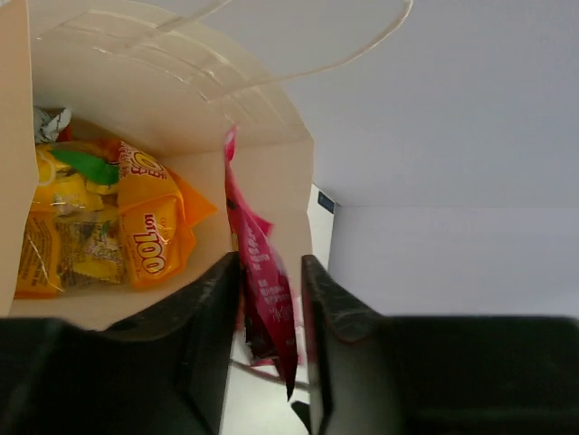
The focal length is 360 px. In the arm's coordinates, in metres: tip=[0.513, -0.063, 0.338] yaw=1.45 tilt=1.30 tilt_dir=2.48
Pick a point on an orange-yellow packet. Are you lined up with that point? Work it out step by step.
Orange-yellow packet: pixel (161, 207)
Spot straight below the gripper: (46, 256)
Offset right in the picture ≈ 0.055 m
Offset up in the picture ≈ 0.035 m
Picture right, in the arm's axes = (cos(yaw), sin(yaw)) = (cos(1.45), sin(1.45)) = (0.121, 0.993)
Picture up, in the arm's axes = (-sin(yaw), cos(yaw)) = (-0.993, 0.121)
Move = offset right × picture right + offset up × picture up = 0.055 × (0.121, 0.993) + 0.035 × (-0.993, 0.121) = (-0.028, 0.059) m
Goal = tip + move = (0.513, -0.063) + (-0.028, 0.059) = (0.485, -0.004) m
Distance to move = √((-0.028)² + 0.059²) = 0.065 m
Lined up (within 0.02 m)? 0.065 ≥ 0.02, so no
